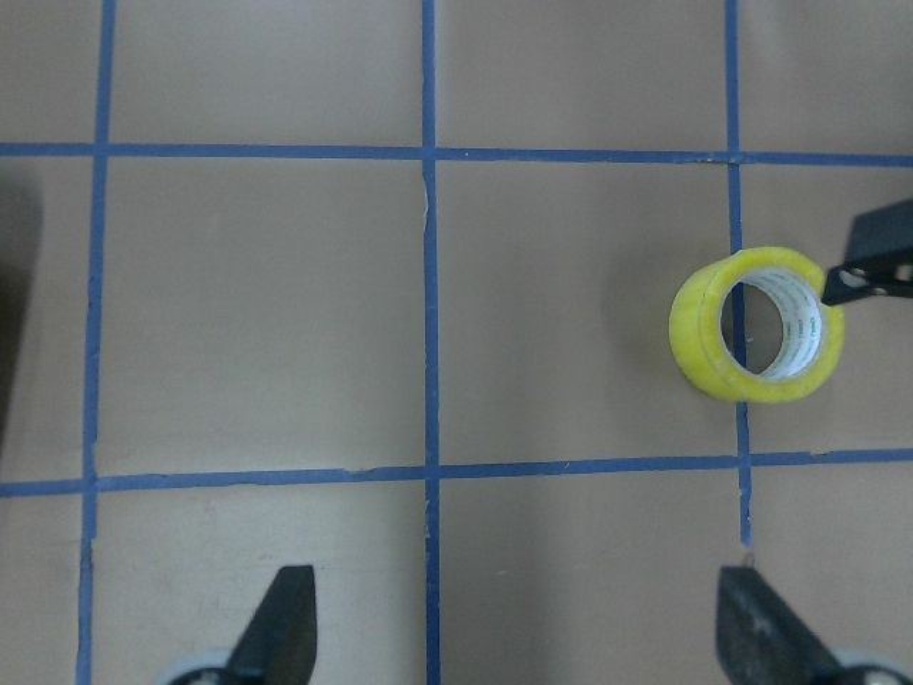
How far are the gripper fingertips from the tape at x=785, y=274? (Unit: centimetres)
40.6 cm, roughly.
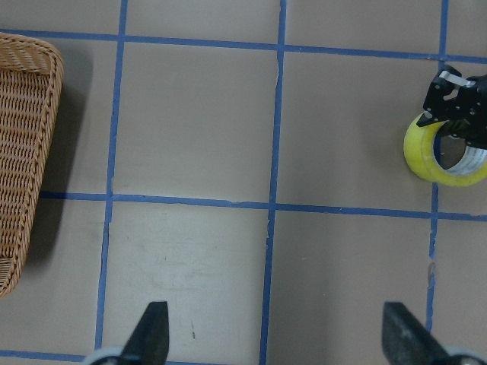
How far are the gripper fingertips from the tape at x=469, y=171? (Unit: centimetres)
44.4 cm, roughly.
